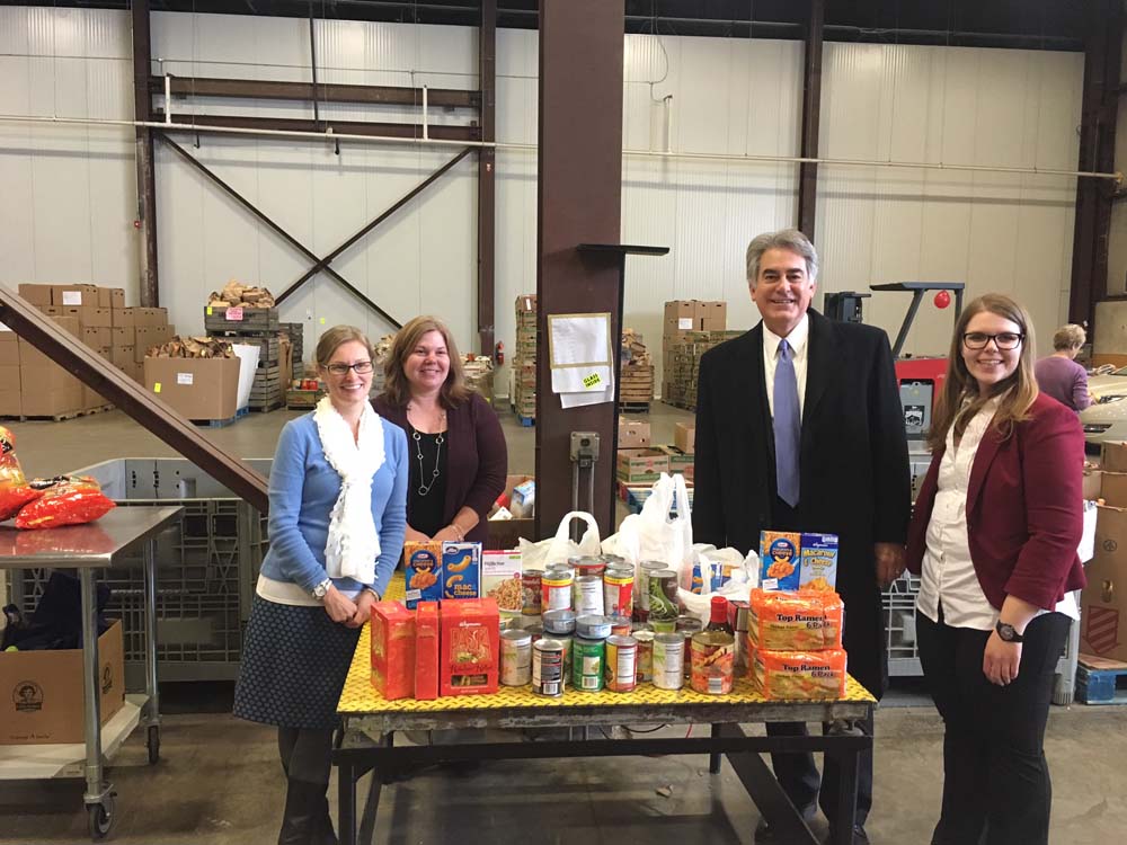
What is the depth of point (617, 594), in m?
1.761
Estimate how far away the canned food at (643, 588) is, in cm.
185.6
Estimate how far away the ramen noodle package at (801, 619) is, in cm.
163.4
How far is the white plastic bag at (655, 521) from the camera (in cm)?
193.9
